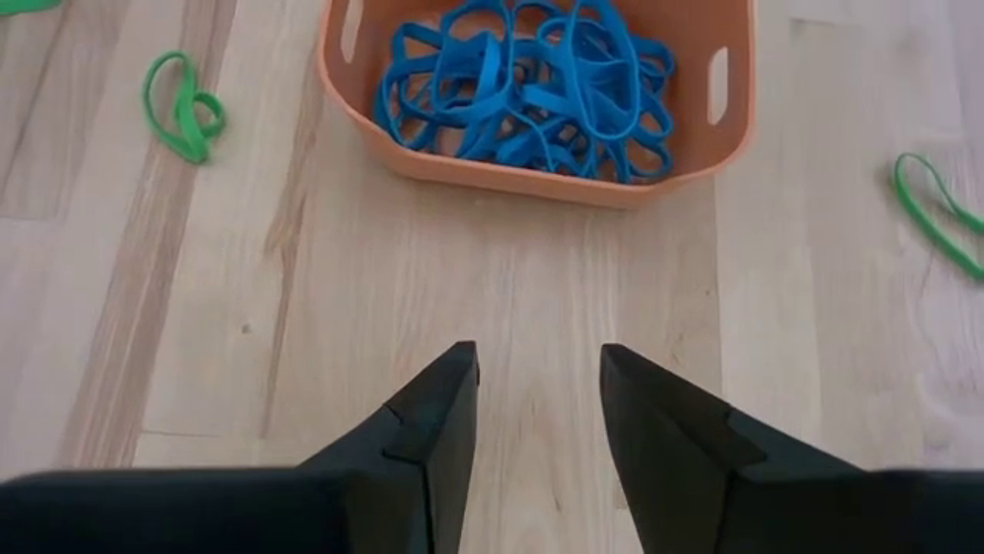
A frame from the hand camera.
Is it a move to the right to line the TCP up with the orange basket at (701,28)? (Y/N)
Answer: Y.
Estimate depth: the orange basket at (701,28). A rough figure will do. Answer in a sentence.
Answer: Looking through the camera, the orange basket at (701,28) is about 21 cm away.
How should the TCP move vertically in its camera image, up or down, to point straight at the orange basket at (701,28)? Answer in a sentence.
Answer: In the camera picture, the jaws need to travel toward the orange basket at (701,28) by going up.
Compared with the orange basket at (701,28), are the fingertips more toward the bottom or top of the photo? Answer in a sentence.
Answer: The fingertips are closer to the bottom edge than the orange basket at (701,28).
